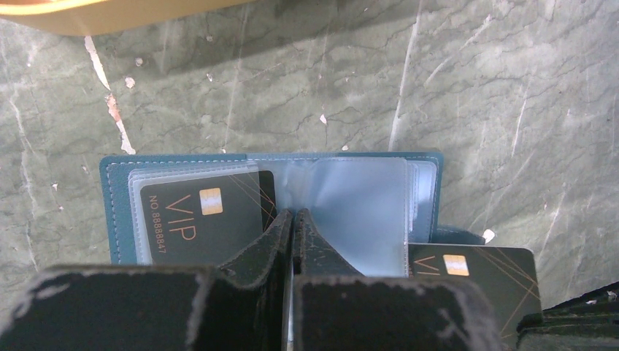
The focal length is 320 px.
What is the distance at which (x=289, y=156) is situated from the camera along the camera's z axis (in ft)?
0.48

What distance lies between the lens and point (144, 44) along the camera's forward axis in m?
0.12

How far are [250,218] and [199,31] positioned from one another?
8.0 centimetres

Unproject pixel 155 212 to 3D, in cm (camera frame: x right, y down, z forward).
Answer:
(-6.4, 1.4, 13.0)

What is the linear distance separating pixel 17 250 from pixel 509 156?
0.24 m

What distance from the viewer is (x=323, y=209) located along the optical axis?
0.474 feet

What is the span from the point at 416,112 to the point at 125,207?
5.54 inches

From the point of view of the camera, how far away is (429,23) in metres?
0.15

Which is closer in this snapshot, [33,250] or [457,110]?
[33,250]

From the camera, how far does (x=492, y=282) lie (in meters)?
0.13

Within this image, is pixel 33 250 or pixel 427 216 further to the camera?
pixel 427 216

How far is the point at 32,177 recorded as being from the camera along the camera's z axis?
124 mm

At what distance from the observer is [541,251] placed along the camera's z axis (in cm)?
20.2

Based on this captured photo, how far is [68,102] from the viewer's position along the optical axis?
121 mm

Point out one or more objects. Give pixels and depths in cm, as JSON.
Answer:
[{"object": "small teal leather-like wallet", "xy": [120, 212], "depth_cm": 13.2}]

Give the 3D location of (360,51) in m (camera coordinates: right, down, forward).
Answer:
(0.023, -0.057, 0.143)

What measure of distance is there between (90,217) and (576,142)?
0.26 m

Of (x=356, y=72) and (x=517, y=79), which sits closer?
(x=356, y=72)
